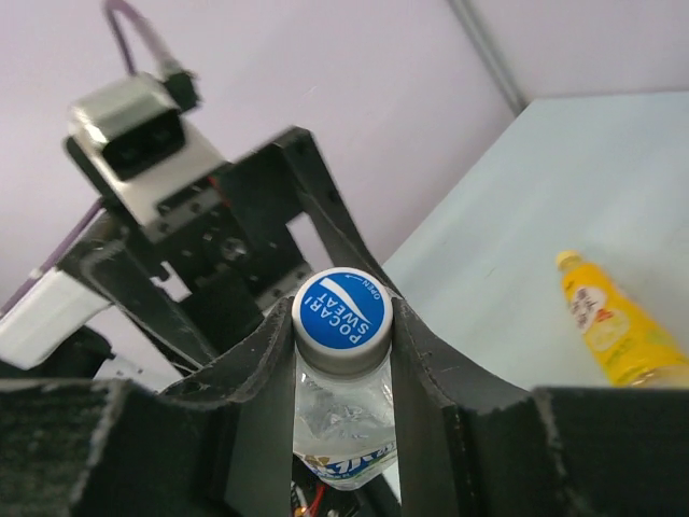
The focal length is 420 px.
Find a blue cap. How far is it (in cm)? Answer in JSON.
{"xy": [342, 306], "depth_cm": 12.7}
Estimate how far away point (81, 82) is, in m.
0.631
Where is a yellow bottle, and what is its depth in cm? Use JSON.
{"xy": [635, 350], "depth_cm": 37.0}
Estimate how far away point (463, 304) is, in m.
0.646
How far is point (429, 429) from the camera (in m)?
0.073
